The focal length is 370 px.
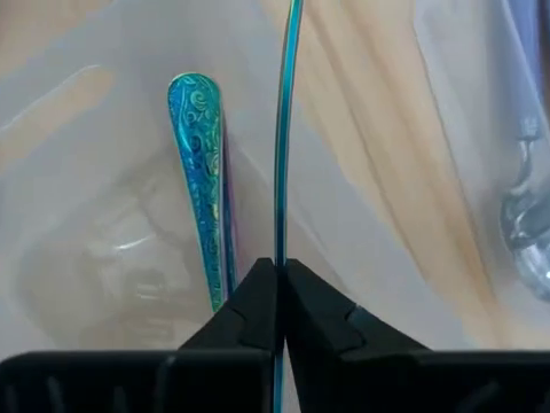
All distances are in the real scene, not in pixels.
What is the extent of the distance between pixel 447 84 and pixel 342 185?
0.249 ft

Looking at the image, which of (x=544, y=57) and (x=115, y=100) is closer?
(x=115, y=100)

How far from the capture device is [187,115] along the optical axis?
142 millimetres

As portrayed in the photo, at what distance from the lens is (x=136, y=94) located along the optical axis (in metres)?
0.17

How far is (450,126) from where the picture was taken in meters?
0.19

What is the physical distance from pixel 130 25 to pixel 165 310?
0.14 metres

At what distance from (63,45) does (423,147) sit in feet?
0.59

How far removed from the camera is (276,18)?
185 millimetres

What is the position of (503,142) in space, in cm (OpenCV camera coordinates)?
(11.3, -3.1, 19.2)

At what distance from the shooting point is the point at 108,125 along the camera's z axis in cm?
16.7

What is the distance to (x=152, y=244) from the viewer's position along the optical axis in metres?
0.16

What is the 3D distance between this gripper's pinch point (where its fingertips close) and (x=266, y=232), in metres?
0.06

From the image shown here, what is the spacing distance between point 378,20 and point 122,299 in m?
0.18

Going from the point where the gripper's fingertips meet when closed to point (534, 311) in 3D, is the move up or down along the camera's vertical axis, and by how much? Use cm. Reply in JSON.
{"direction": "down", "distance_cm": 3.0}

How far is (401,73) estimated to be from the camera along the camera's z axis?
0.19 m

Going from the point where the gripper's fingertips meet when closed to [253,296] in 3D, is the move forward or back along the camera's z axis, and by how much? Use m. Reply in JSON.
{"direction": "back", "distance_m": 0.030}

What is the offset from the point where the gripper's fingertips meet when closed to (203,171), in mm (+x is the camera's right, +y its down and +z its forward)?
(-30, -33, 33)

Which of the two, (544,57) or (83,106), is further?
(544,57)

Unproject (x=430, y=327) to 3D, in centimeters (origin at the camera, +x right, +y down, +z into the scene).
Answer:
(7.2, 5.6, 17.7)

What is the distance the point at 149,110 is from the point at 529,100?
0.19 meters

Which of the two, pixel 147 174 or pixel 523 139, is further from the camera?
pixel 523 139

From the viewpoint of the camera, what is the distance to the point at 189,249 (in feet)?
0.54

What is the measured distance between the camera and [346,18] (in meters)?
0.19

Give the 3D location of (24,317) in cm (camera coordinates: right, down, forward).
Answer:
(-10.8, 4.8, 15.2)

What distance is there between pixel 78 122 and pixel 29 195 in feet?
0.13
